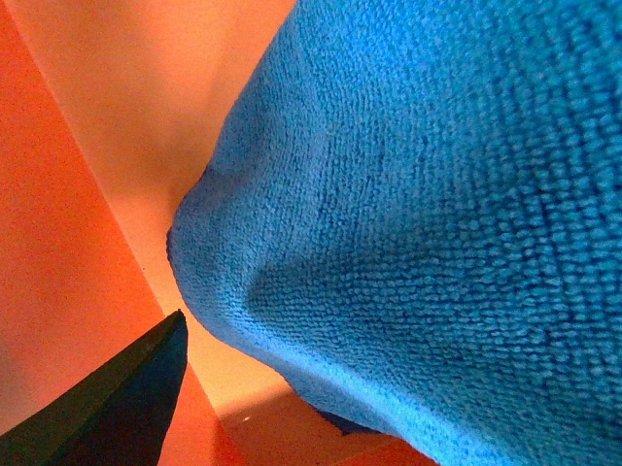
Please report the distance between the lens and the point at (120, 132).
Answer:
0.191 meters.
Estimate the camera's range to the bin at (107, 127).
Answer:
0.191 meters.
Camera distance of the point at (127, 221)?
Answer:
0.196 meters.
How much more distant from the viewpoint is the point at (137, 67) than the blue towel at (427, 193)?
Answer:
0.120 meters.
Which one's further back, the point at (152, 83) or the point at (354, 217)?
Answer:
The point at (152, 83).
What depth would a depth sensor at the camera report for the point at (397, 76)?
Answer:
0.072 meters.
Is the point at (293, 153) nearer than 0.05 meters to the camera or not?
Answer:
No.
